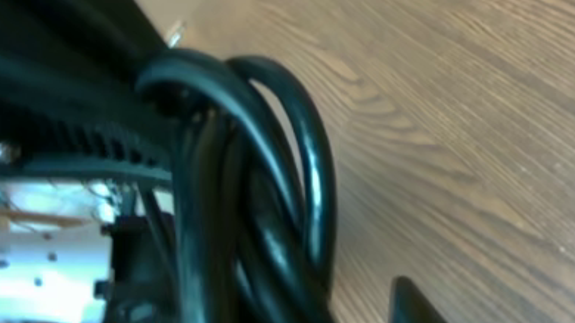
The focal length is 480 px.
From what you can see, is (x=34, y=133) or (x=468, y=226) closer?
(x=34, y=133)

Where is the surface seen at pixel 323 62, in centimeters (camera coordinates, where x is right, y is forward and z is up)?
(4.3, 55.5, 11.6)

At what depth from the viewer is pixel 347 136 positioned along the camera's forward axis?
486mm

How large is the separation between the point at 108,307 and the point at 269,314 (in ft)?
1.061

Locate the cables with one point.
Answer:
[289, 158]

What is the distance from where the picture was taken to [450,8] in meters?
0.444

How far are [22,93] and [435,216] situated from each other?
0.334m

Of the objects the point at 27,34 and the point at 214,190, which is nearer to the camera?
the point at 214,190

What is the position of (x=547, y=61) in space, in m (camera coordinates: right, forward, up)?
(0.207, 0.355, 0.079)

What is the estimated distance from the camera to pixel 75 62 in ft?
0.346

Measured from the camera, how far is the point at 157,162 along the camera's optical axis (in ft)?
0.396

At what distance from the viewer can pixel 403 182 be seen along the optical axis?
16.40 inches

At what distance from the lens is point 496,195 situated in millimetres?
351

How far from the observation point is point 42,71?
0.335 feet

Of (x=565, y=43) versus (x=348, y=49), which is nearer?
(x=565, y=43)

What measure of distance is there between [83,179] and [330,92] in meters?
0.413

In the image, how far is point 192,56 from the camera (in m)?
0.102

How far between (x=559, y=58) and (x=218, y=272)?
36.7 centimetres
